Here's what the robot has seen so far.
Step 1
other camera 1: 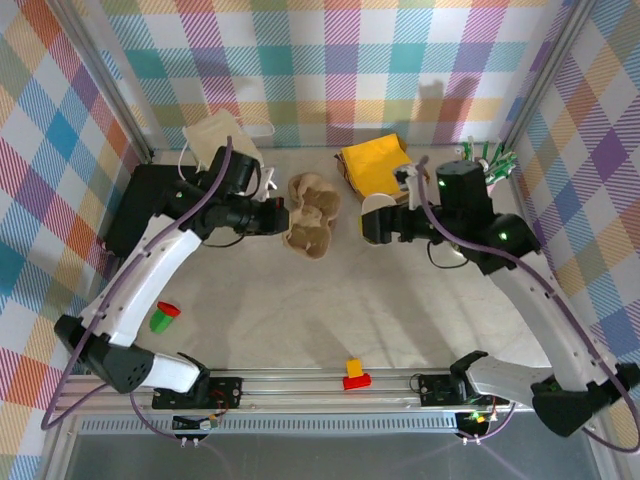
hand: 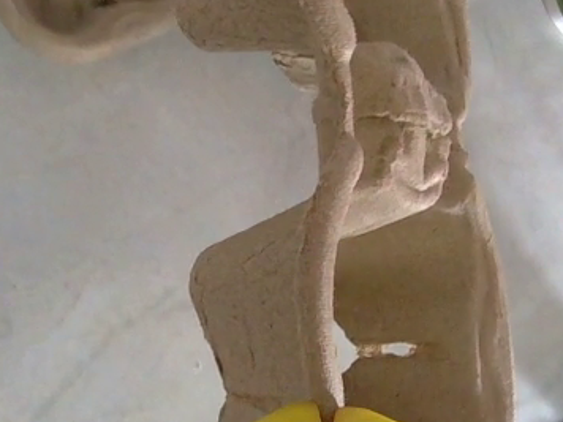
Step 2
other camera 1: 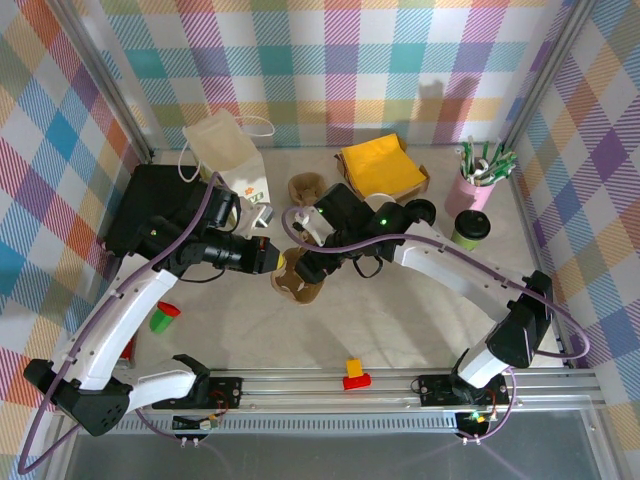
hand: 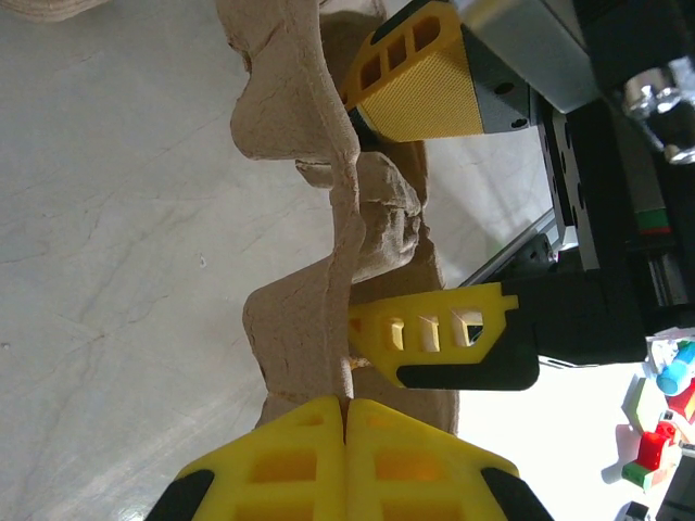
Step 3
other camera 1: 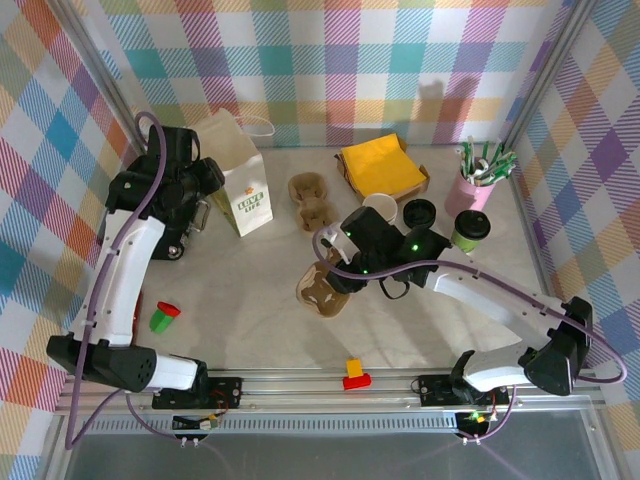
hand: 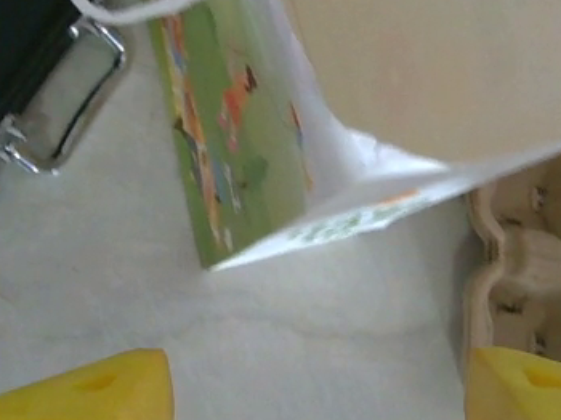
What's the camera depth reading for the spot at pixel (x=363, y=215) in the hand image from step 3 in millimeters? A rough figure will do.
I'd say 287 millimetres.
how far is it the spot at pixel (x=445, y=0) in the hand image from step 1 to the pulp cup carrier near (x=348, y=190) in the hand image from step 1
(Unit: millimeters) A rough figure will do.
approx 101 millimetres
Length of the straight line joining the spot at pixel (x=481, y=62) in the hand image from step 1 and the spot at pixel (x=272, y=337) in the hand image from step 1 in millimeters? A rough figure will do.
Roughly 425 millimetres in a straight line.
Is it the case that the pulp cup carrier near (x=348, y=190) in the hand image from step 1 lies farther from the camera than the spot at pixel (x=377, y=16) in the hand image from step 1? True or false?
False.
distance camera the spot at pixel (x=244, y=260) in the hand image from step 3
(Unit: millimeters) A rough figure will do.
That's 383 millimetres.
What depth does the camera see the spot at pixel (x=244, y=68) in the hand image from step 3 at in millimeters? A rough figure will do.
I'd estimate 236 millimetres.
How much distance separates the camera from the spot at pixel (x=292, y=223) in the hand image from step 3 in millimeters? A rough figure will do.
238 millimetres or so.
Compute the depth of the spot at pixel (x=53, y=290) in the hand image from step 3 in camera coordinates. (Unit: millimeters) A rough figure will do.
Looks like 389 millimetres.
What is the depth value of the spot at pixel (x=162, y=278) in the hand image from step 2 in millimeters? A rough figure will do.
Roughly 325 millimetres from the viewpoint.
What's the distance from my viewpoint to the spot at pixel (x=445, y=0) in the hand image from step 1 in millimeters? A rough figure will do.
It's about 174 millimetres away.
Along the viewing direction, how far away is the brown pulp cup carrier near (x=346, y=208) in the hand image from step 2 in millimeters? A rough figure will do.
The depth is 105 millimetres.
